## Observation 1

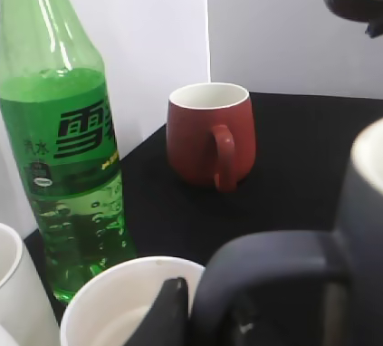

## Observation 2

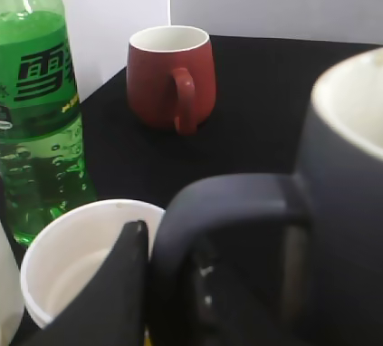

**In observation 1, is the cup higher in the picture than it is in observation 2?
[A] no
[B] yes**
[A] no

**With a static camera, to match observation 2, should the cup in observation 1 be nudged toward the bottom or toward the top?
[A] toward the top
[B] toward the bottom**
[A] toward the top

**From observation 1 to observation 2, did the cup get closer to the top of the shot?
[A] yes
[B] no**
[A] yes

